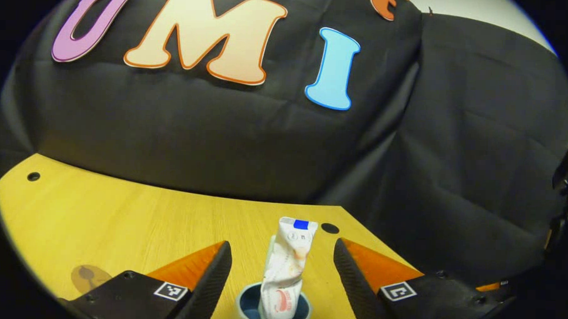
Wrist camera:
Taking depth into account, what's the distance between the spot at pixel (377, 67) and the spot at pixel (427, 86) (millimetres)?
278 mm.
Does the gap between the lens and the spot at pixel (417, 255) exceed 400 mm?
Yes.
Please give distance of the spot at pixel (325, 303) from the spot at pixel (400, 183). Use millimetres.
631 mm.
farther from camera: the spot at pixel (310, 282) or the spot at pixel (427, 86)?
The spot at pixel (427, 86).
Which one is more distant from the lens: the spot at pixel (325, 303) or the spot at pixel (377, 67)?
The spot at pixel (377, 67).
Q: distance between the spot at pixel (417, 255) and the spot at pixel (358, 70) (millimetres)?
831 mm.
